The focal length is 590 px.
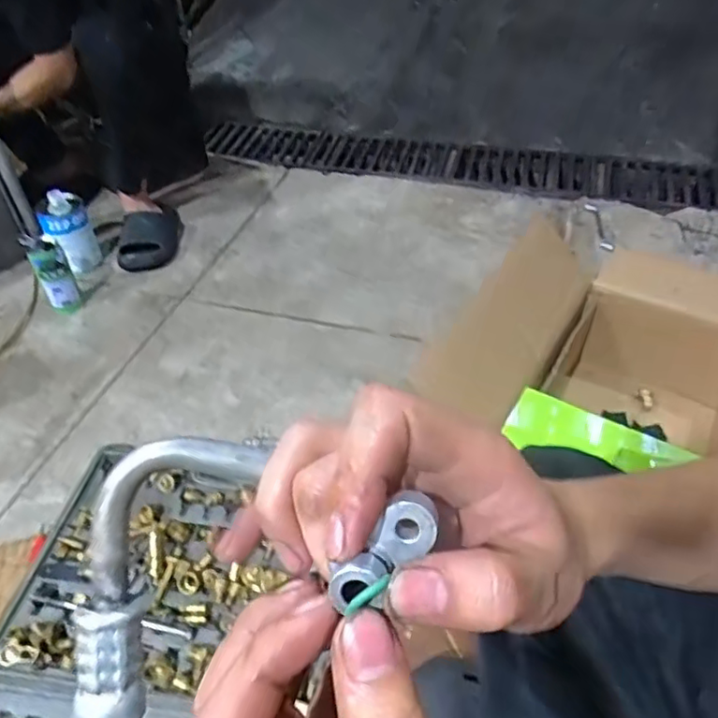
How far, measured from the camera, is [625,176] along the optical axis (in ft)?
5.687

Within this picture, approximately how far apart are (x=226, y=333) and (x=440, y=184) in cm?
82.4

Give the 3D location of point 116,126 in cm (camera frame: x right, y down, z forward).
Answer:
(-62.3, -59.6, 152.9)

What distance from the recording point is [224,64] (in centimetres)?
254.5

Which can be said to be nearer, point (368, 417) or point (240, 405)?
point (368, 417)

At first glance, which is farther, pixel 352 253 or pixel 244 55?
pixel 244 55

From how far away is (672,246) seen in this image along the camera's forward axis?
4.601 ft

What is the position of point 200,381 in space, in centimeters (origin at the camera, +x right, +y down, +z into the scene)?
(-29.8, 4.2, 112.1)

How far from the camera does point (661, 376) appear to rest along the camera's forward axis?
101.2cm

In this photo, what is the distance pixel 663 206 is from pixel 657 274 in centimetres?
65.1

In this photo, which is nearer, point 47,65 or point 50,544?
point 50,544

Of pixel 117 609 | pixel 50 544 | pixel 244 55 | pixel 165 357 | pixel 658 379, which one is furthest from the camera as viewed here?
pixel 244 55

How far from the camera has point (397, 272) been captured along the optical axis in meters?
1.380

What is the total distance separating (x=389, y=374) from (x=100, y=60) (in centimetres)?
103.6

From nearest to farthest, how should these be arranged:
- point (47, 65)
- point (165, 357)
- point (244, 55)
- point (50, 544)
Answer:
point (50, 544) < point (165, 357) < point (47, 65) < point (244, 55)

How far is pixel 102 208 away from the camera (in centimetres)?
171.3

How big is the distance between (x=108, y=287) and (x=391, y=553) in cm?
135.9

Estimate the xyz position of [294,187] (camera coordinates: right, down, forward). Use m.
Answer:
(-0.189, -0.502, 1.741)

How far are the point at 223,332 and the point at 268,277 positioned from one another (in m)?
0.201

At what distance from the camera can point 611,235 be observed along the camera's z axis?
1.402 meters

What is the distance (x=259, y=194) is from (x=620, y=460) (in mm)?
1307

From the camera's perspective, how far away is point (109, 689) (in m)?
0.191

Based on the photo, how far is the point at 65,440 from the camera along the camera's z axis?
101.3cm
